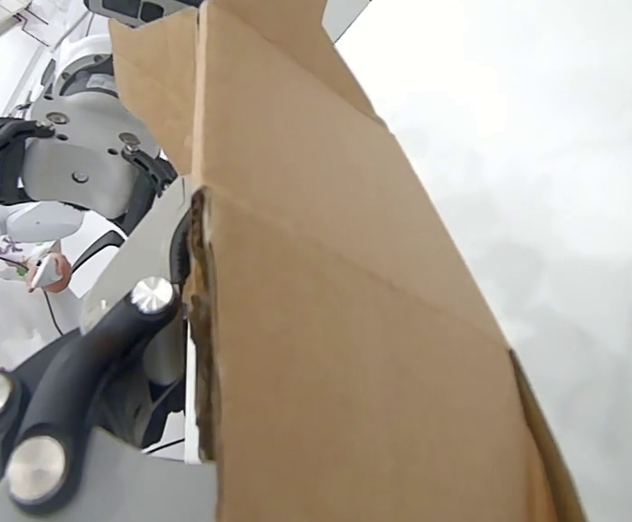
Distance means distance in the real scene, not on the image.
The spot at (432, 23) lies at a distance from the spot at (504, 272) of about 11 inches.
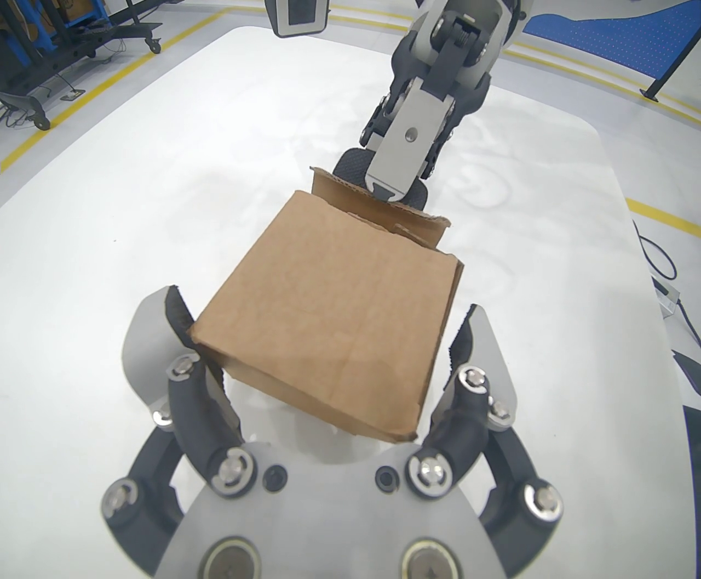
The spot at (331, 109) lies at a distance from the spot at (109, 533) of about 16 inches.
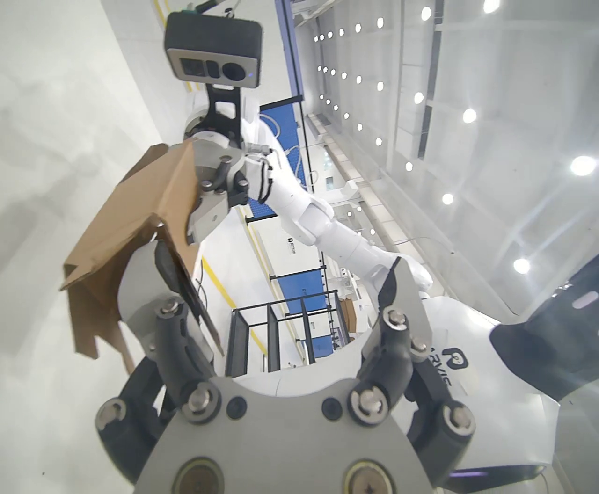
The spot at (306, 72) lies at a distance from the spot at (69, 402) of about 320 inches.
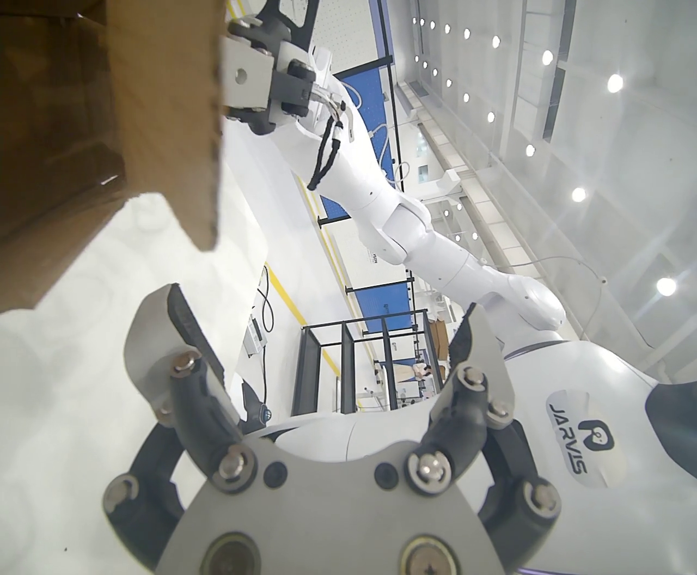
The spot at (529, 319) lies at a distance from the spot at (304, 265) of about 93 inches.
